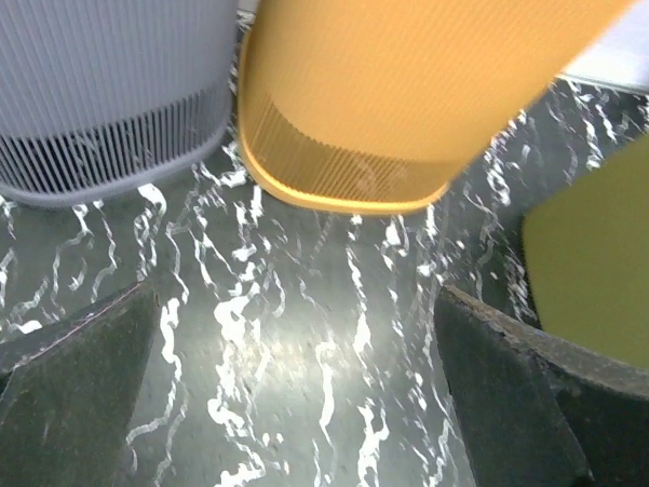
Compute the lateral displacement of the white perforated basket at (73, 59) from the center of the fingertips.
That's 5.4 inches to the left.

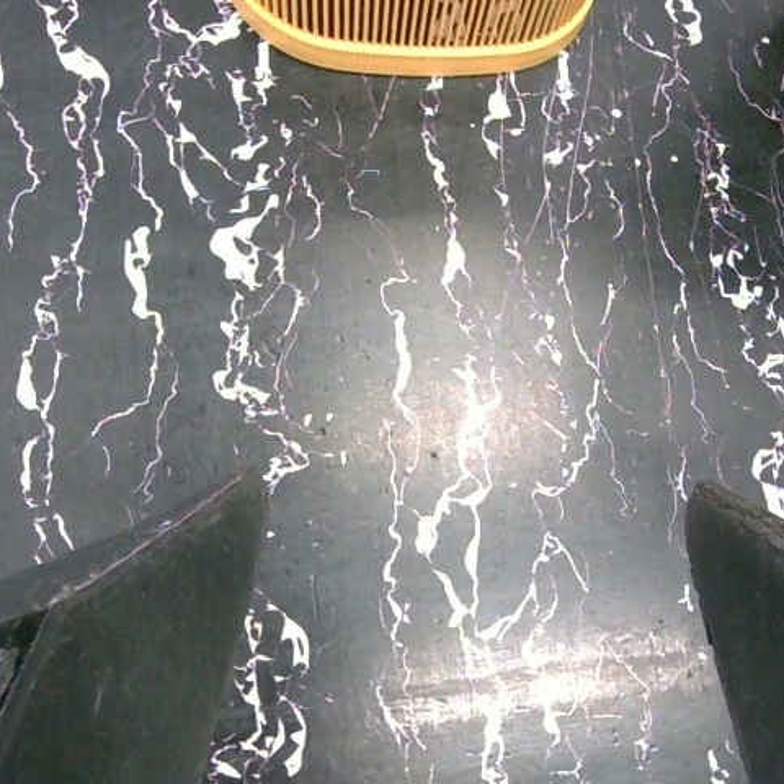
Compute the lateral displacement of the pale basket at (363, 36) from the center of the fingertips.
That's 2.8 inches to the left.

